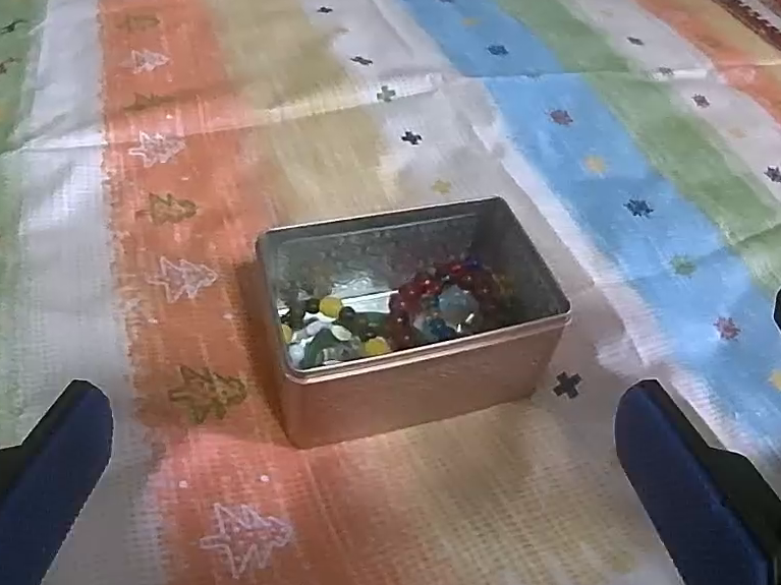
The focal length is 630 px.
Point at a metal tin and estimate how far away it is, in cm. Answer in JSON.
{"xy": [365, 257], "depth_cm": 34.8}
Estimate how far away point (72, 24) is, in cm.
58.1
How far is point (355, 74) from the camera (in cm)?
53.8
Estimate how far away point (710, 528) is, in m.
0.072
